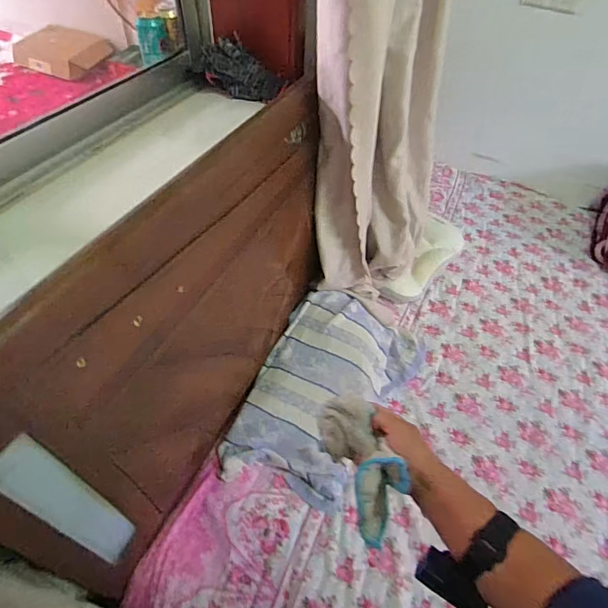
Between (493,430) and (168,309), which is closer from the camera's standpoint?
(168,309)

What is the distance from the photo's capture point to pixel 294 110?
35.05 inches

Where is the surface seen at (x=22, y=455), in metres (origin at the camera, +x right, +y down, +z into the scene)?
(-0.330, 0.177, 0.492)

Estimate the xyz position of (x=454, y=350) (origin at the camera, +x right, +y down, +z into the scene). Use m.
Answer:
(0.422, 0.131, 1.181)

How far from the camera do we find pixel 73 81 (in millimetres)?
1838

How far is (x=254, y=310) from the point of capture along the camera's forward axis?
3.038 feet

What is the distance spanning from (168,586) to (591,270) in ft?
4.95

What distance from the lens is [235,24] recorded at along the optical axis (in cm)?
96.4

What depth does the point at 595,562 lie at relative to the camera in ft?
2.88

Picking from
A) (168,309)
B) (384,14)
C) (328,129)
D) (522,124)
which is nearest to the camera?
(168,309)

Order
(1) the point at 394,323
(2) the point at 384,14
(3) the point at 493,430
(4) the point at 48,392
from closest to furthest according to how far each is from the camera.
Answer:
(4) the point at 48,392
(2) the point at 384,14
(3) the point at 493,430
(1) the point at 394,323

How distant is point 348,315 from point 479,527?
0.70 meters

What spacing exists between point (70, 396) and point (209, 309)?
278 millimetres

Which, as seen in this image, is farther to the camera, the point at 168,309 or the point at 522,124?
the point at 522,124

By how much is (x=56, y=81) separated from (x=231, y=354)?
5.646 feet

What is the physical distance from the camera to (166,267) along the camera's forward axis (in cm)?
65.8

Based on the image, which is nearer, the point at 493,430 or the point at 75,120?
the point at 75,120

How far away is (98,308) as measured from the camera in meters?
0.57

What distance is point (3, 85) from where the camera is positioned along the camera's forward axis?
182.4 centimetres

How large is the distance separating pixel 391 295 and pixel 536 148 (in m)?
1.08

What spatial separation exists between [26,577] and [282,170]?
2.592ft

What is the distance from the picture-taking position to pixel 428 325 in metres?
1.22

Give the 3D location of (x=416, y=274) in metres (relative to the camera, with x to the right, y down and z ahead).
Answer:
(0.345, -0.092, 1.295)
